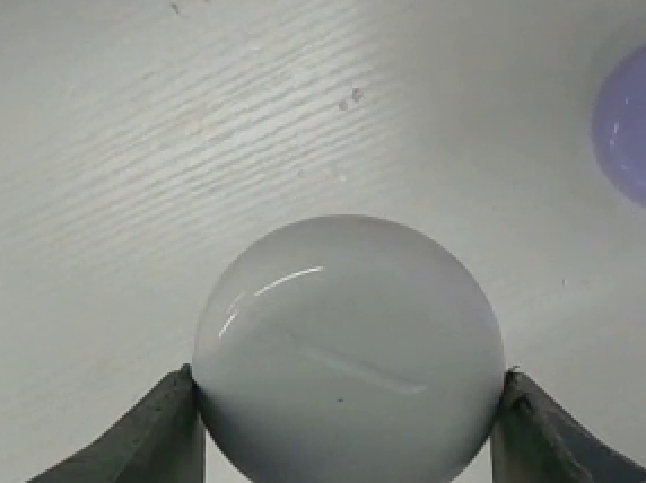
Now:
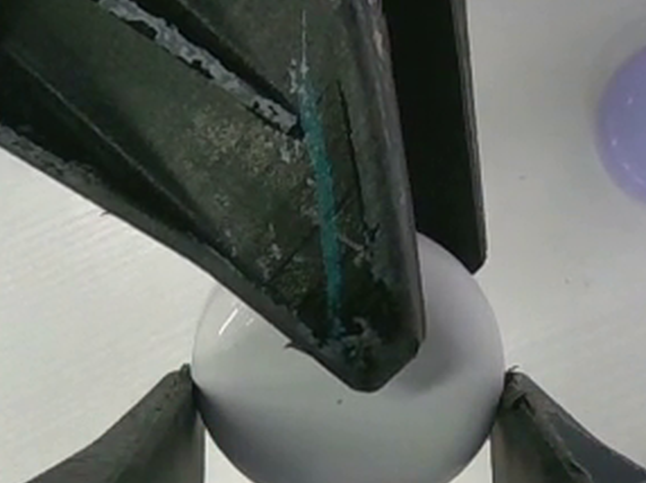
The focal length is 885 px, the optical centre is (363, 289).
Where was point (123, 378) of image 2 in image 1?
[116, 384]
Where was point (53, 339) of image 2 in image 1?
[45, 346]
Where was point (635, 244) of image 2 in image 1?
[633, 246]
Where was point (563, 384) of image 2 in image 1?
[561, 387]
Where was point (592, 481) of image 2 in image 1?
on the gripper
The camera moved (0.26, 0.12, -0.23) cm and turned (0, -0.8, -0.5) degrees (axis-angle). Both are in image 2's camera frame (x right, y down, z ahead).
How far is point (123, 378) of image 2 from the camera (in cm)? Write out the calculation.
Match in image 1: (116, 384)
Lens distortion: small
Without the rotation = (116, 384) rotated by (0, 0.8, 0.5) degrees = (128, 382)
Parallax in x = 128 - 123 = 5 px, too small to triangulate
Depth by eye ≈ 30.1 cm
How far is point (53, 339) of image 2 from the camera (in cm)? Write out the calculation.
Match in image 1: (45, 346)
Lens distortion: small
Without the rotation = (45, 346) rotated by (0, 0.8, 0.5) degrees = (58, 343)
Parallax in x = 58 - 53 = 5 px, too small to triangulate
Depth by eye ≈ 30.6 cm
